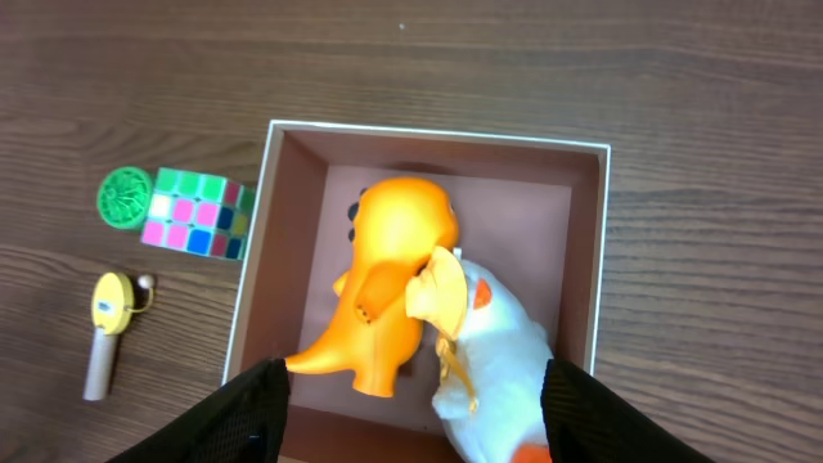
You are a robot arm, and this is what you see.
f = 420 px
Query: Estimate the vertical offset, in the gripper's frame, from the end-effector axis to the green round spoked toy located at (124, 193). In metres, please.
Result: The TCP, moving up or down in the tool frame to center on the green round spoked toy located at (124, 193), needs to go 0.043 m down.
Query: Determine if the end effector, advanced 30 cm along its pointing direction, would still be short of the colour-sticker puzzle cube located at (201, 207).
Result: Nope
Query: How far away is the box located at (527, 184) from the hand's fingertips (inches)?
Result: Distance is 9.3 in.
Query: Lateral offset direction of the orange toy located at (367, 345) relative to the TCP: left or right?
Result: Left, no doubt.
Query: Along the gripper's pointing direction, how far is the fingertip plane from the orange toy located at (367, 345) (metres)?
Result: 0.125 m in the pointing direction.
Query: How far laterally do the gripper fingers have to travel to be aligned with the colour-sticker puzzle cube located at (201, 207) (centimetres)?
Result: Just about 14.5 cm left.
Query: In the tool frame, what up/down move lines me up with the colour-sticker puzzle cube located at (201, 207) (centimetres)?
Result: The up/down move of the end effector in its own frame that lines it up with the colour-sticker puzzle cube located at (201, 207) is 3.5 cm down.
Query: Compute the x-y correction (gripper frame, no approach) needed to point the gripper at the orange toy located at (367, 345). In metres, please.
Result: The sideways and vertical offset from the gripper's axis to the orange toy located at (367, 345) is 0.025 m left and 0.094 m down.
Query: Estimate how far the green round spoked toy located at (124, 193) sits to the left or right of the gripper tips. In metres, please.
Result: Roughly 0.236 m left for the green round spoked toy located at (124, 193).
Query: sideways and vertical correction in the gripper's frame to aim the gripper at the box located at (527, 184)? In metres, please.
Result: To line the gripper up with the box located at (527, 184) in its own frame, it should move 0.086 m right and 0.025 m down.
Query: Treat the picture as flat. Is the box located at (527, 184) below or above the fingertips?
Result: The box located at (527, 184) appears above the fingertips in the picture.
